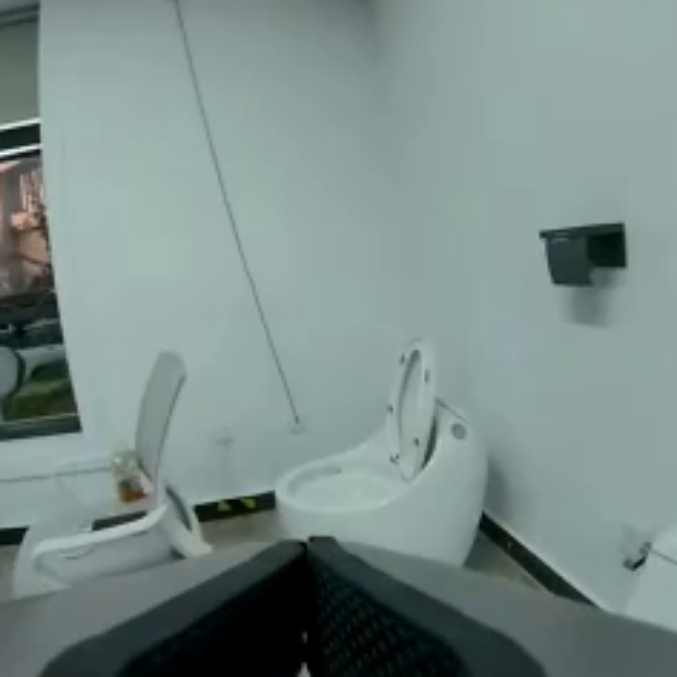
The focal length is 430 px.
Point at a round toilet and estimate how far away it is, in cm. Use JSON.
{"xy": [405, 489], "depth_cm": 113.9}
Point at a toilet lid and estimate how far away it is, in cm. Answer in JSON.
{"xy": [411, 423], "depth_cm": 123.0}
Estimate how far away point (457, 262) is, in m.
1.502
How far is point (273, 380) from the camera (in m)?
1.845
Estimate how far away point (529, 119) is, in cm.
101.6
